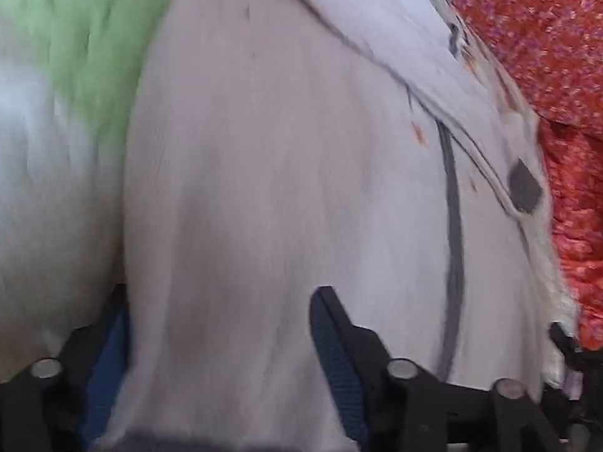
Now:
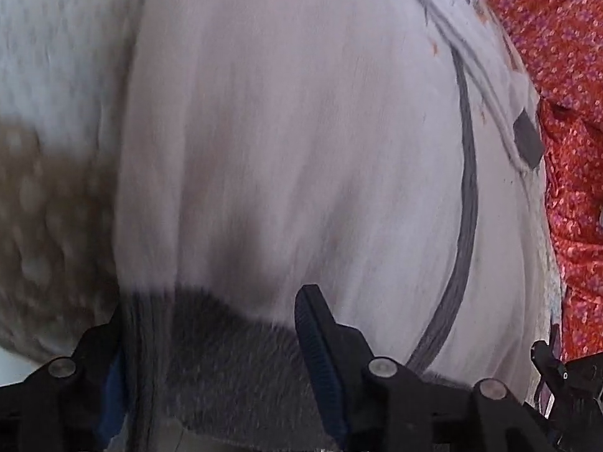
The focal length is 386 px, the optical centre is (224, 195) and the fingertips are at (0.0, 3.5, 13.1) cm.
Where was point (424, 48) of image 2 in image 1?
[407, 142]
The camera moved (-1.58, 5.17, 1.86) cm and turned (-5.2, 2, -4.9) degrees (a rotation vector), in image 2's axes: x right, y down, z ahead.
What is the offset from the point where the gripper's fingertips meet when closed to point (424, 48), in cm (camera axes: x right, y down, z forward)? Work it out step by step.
In image 1: (407, 142)
Lens distortion: too large to triangulate
Depth ≈ 21.9 cm
Right of the camera ≈ 13.3 cm
Down from the camera ≈ -9.8 cm
From the fingertips = (right, down, depth) − fingertips = (13.3, -9.8, 21.9) − (0.0, 3.5, 13.1) = (13.3, -13.3, 8.8) cm
Would closing now pinch that exact spot? no
